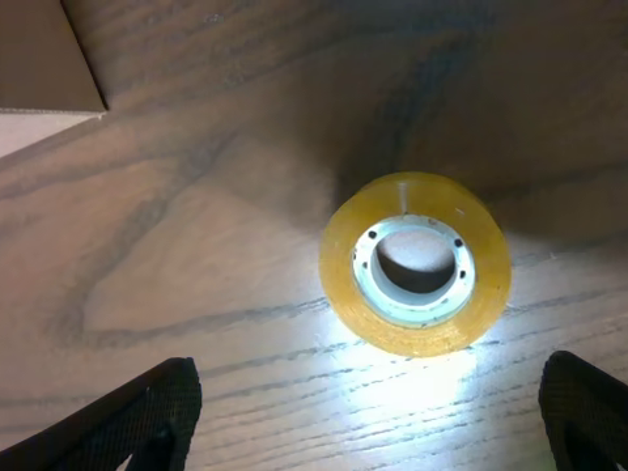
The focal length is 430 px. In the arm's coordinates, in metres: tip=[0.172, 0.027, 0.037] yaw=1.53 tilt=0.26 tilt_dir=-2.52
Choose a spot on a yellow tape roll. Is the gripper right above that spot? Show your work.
Yellow tape roll: pixel (415, 262)
Spot straight below the gripper: (384, 324)
Offset right in the image ≈ 0.007 m
Offset up in the image ≈ 0.015 m
Image right, in the arm's axes = (cos(yaw), sin(yaw)) = (cos(1.53), sin(1.53)) = (0.041, 0.999)
Image up, in the arm's axes = (-sin(yaw), cos(yaw)) = (-0.999, 0.041)
Move = offset right * image right + offset up * image up = 0.007 * (0.041, 0.999) + 0.015 * (-0.999, 0.041) = (-0.015, 0.008) m
Goal = tip + move = (0.172, 0.027) + (-0.015, 0.008) = (0.157, 0.035) m
Length of the move = sqrt((-0.015)^2 + 0.008^2) = 0.017 m
Lined up (within 0.02 m)? 0.017 < 0.02, so yes
